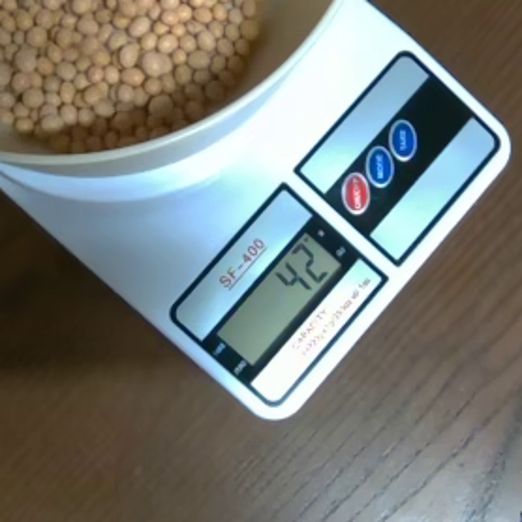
**Question:** Is it true that the red button @ (x=353, y=184) is anywhere but the right half of the image?
**Answer:** no

**Question:** With a dark bar growing down from the image's top, would the red button @ (x=353, y=184) stay uncovered longer than the display?
**Answer:** no

